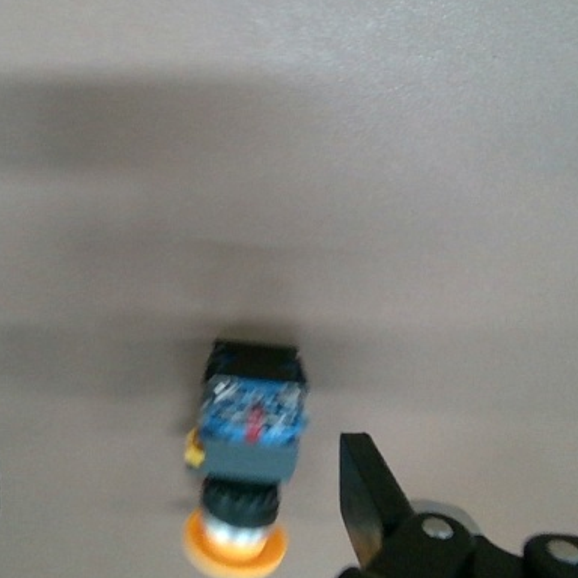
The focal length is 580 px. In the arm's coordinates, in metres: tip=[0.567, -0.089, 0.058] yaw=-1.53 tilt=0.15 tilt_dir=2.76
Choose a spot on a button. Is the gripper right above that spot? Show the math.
Button: pixel (246, 450)
Going straight down, the gripper lands at: (185, 355)
Gap right in the image ≈ 0.022 m
Gap up in the image ≈ -0.018 m
Image right, in the arm's axes = (cos(yaw), sin(yaw)) = (cos(-1.53), sin(-1.53)) = (0.041, -0.999)
Image up, in the arm's axes = (-sin(yaw), cos(yaw)) = (0.999, 0.041)
Move = gap right × image right + gap up × image up = 0.022 × (0.041, -0.999) + (-0.018) × (0.999, 0.041) = (-0.017, -0.023) m
New position = tip + move = (0.567, -0.089) + (-0.017, -0.023) = (0.550, -0.112) m
Distance to move = √((-0.017)² + (-0.023)²) = 0.029 m
Lined up (within 0.02 m)? 0.029 ≥ 0.02, so no
